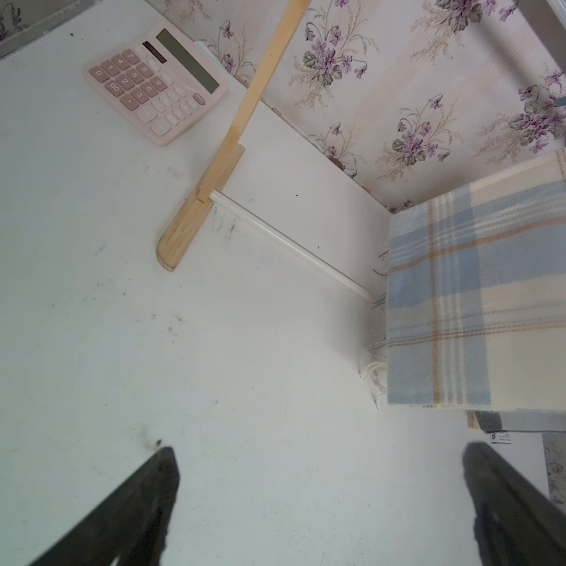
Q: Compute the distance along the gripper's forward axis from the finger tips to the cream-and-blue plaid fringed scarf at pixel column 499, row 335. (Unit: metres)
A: 0.196 m
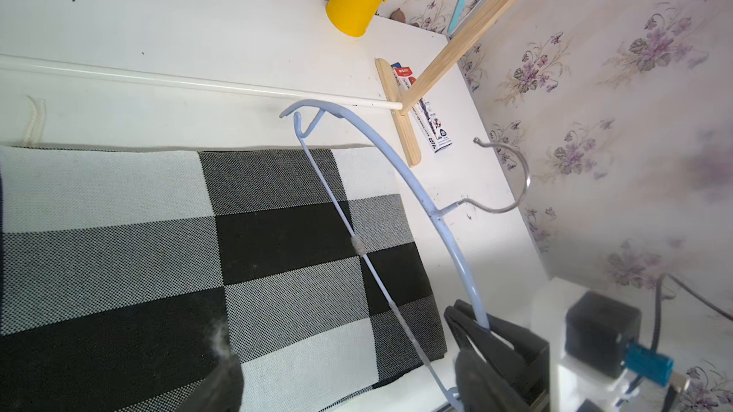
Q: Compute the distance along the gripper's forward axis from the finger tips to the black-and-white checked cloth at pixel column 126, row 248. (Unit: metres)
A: 0.163 m
